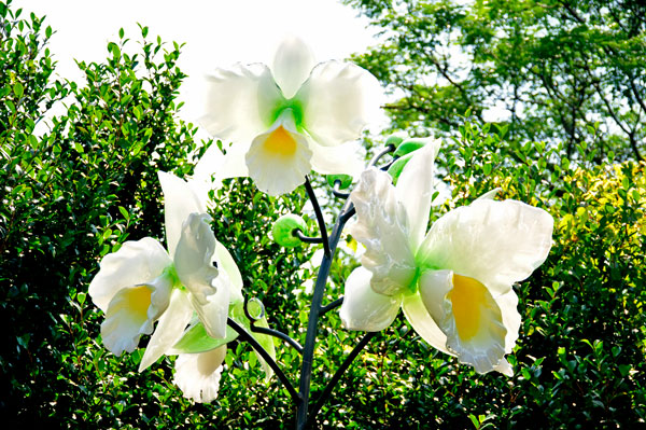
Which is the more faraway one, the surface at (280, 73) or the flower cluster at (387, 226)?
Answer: Comparing the flower cluster at (387, 226) and the surface at (280, 73), the more distant object is the surface at (280, 73).
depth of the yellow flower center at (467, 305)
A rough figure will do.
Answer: The picture puts the yellow flower center at (467, 305) at a depth of 2.6 m.
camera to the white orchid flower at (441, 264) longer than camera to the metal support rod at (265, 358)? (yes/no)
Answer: No
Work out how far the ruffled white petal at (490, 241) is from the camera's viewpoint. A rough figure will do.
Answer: Looking through the camera, the ruffled white petal at (490, 241) is about 2.6 m away.
